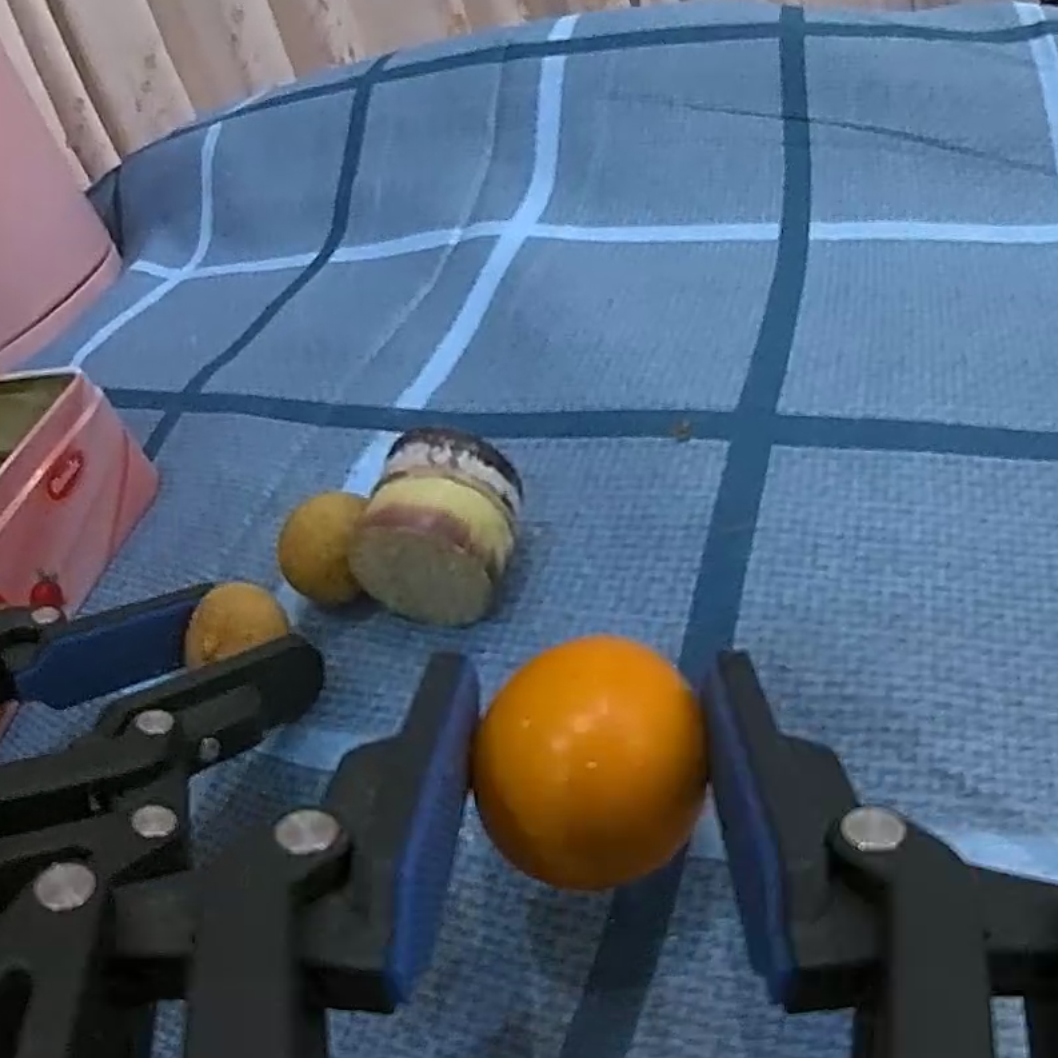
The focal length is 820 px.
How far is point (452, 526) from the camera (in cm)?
16.6
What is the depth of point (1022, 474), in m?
0.171
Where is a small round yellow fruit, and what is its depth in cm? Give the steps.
Position in the image: (322, 530)
Opposite edges: (317, 603), (324, 492)
Apparent size = √((324 − 317)² + (603 − 492)²) = 111 px
Real size ≈ 2.6 cm
Distance from the camera = focal length × real size ÷ apparent size = 820 × 2.6 ÷ 111 = 19.2 cm
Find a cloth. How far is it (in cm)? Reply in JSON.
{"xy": [989, 368], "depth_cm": 19.9}
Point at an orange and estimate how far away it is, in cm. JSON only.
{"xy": [589, 754], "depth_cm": 10.4}
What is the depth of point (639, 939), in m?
0.121
